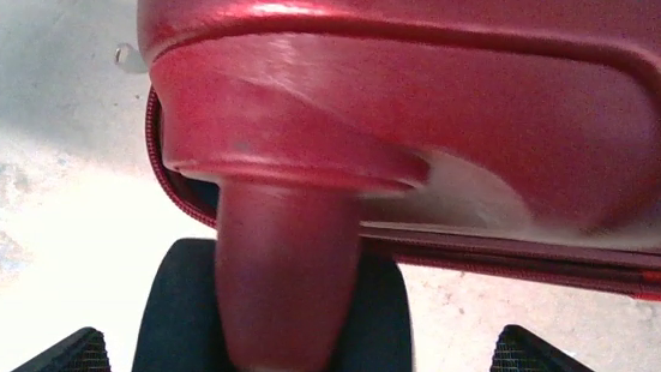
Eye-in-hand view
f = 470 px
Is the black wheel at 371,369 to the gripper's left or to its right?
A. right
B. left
A
